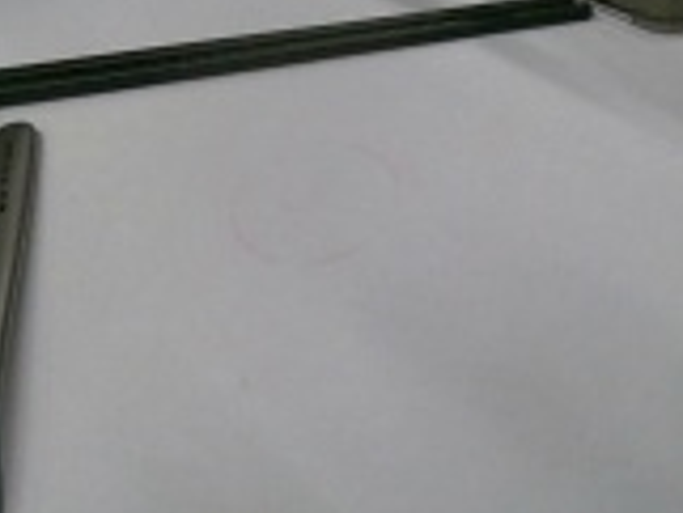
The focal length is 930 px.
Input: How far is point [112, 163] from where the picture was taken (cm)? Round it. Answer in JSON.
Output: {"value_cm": 23}
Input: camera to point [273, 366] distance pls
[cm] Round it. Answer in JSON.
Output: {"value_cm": 18}
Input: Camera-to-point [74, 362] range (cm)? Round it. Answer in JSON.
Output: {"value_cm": 19}
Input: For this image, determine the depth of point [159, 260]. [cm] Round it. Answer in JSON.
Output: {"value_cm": 21}
